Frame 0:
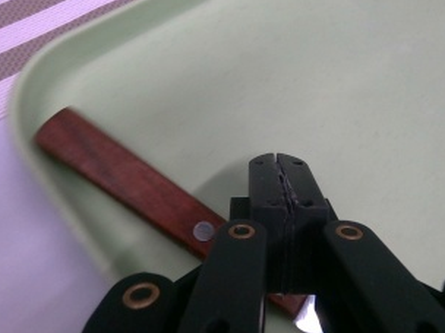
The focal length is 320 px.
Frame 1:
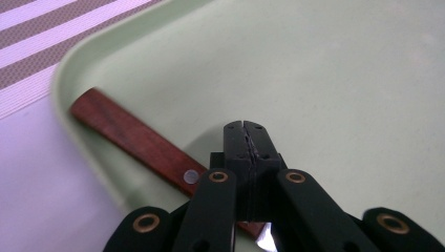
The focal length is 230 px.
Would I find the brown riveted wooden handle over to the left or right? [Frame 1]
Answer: left
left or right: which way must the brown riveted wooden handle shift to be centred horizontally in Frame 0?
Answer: right
